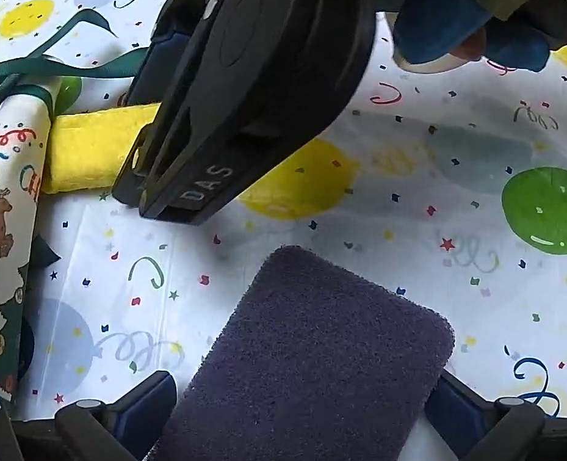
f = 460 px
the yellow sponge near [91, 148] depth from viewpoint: 192 millimeters
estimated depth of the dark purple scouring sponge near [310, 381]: 123 millimeters
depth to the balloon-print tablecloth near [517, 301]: 170 millimeters
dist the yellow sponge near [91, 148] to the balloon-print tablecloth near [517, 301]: 196 millimeters
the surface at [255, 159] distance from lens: 97 millimeters
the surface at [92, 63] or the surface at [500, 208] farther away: the surface at [92, 63]
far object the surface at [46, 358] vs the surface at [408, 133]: the surface at [408, 133]
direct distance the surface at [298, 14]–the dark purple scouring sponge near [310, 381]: 94 millimeters
